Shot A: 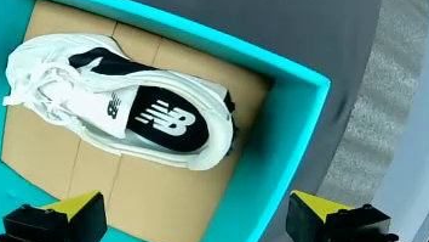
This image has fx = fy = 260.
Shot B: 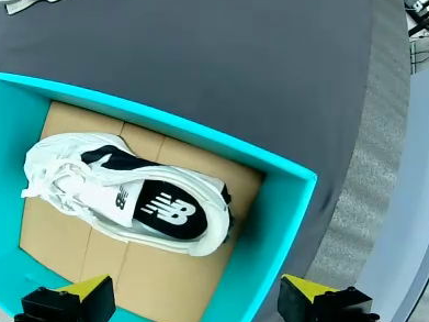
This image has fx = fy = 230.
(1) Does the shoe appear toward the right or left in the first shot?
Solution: left
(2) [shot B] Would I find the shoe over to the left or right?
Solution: left
